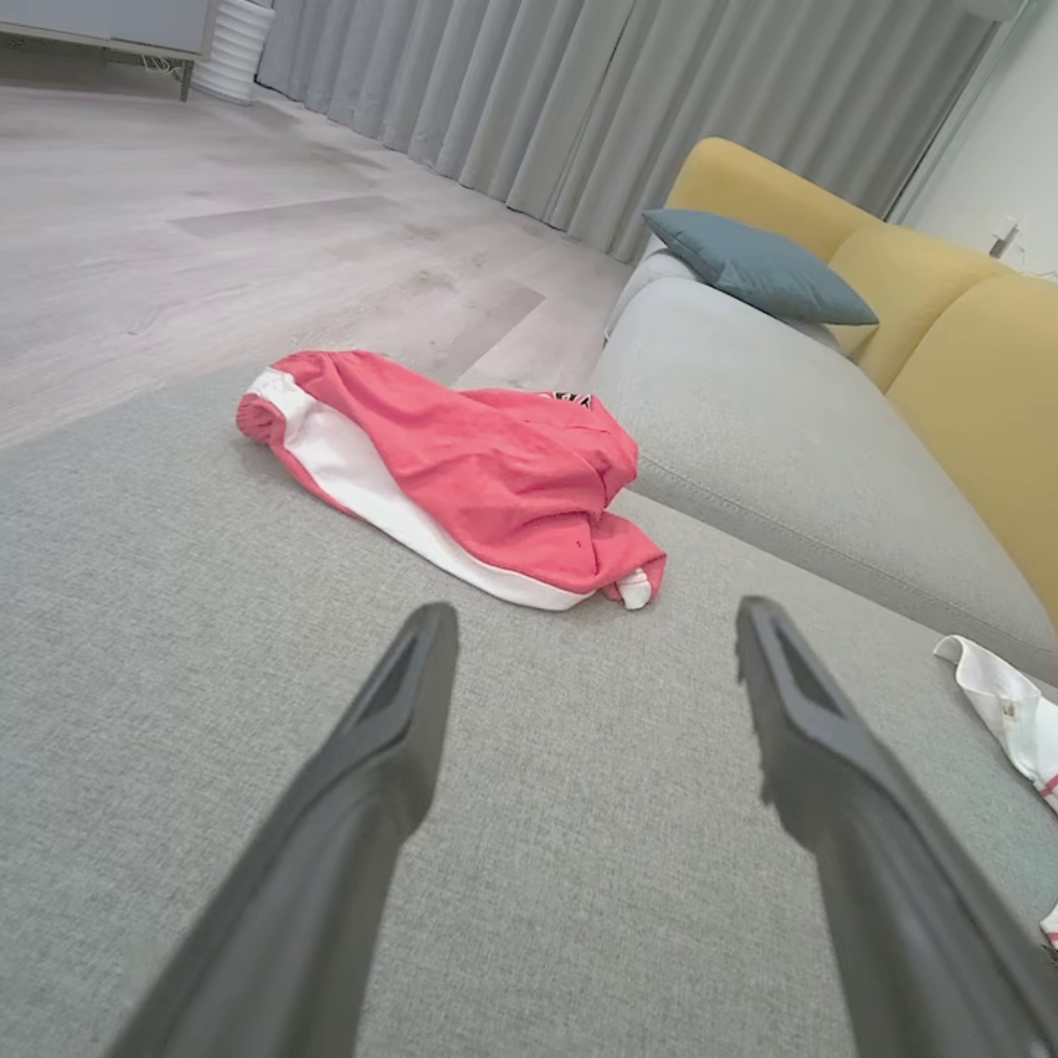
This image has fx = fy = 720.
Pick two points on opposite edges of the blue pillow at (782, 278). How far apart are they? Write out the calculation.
True size ≈ 63.4 cm
Opposite edges: (649, 212), (874, 324)
Size in pixels = sqrt((874 - 649)^2 + (324 - 212)^2) = 251 px
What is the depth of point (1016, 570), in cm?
84.3
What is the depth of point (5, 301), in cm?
103.1
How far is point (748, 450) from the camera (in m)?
0.72
